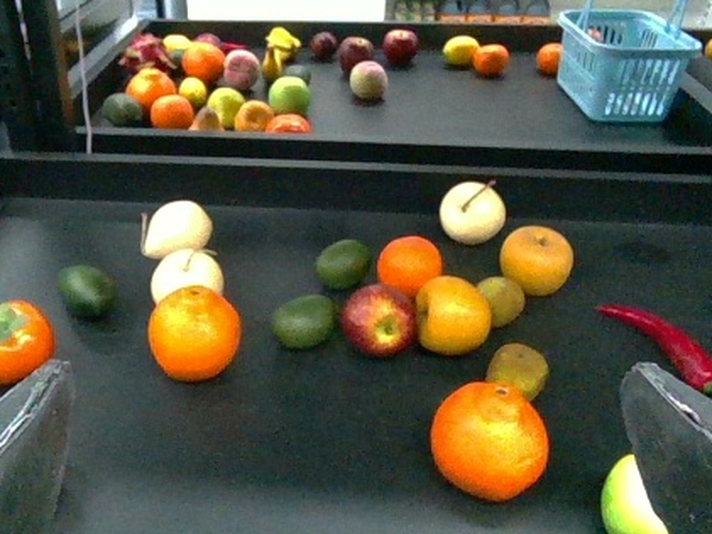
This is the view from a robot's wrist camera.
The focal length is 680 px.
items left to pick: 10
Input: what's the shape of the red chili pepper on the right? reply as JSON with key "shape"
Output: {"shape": "long, curved and tapered"}
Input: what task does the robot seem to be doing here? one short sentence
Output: The gripper seems to be picking or sorting produce on a dark surface.
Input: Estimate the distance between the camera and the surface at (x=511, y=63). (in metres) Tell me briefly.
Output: Roughly 1.740 m.
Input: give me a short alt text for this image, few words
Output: Gripper view of assorted produce on black surface
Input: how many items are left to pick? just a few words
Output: 10 items
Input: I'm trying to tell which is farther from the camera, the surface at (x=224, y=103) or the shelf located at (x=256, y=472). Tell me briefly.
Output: That's the surface at (x=224, y=103).
